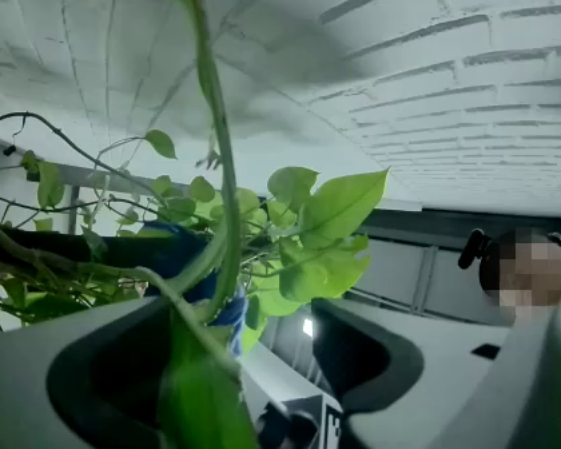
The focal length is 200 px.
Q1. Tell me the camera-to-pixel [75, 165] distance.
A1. Roughly 129.8 centimetres.

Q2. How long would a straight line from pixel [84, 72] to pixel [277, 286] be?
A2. Roughly 59.5 centimetres.

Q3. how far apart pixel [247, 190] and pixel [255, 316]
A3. Roughly 42.7 centimetres.

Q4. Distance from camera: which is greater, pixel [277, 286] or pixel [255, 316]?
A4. Pixel [255, 316].

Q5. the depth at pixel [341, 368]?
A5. Roughly 7.5 centimetres.

